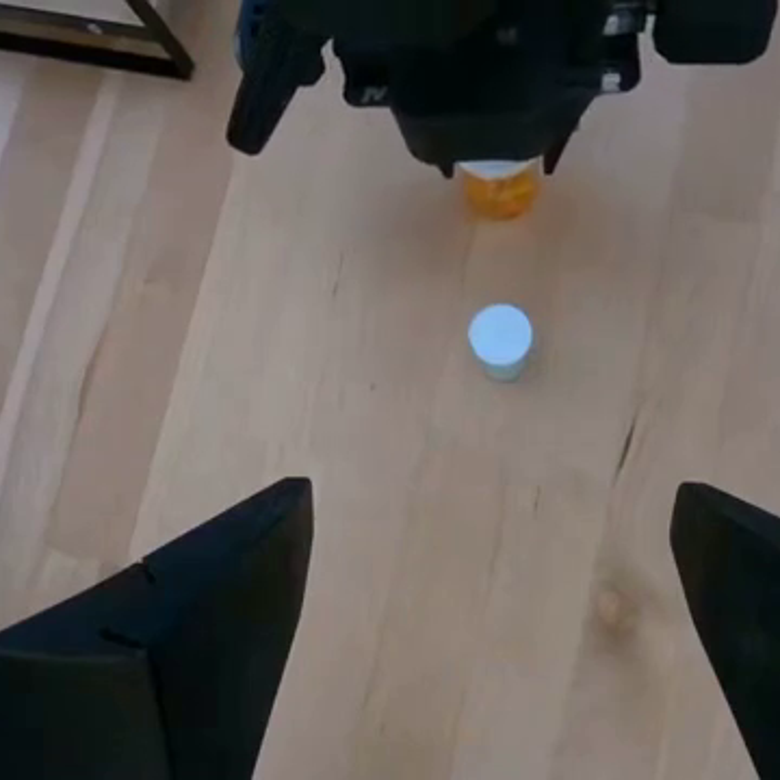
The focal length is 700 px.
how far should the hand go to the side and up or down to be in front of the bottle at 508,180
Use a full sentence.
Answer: To line the gripper up with the bottle at 508,180, it should move 2.5 cm right and 3.9 cm up.
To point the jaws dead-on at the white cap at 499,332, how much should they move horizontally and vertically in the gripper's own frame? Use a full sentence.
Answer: To line the gripper up with the white cap at 499,332 in its own frame, it should move 1.8 cm right and 2.1 cm down.
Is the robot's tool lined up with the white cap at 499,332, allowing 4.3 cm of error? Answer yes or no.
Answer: yes
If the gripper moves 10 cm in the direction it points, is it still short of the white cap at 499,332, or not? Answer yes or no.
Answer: yes
